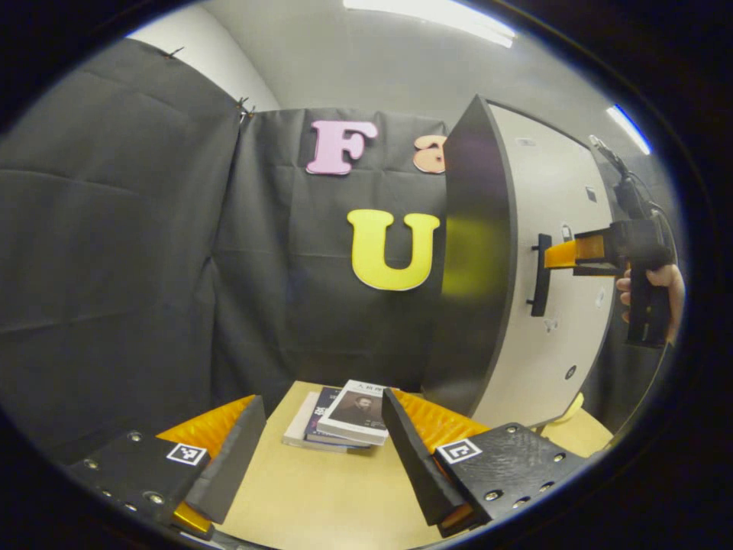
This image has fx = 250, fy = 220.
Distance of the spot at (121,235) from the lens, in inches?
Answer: Estimated at 15.7 in.
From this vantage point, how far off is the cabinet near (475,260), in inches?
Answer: Roughly 19.9 in from the viewpoint.
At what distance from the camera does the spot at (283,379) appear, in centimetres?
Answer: 87.1 cm or so.
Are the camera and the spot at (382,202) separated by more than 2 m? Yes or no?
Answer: no
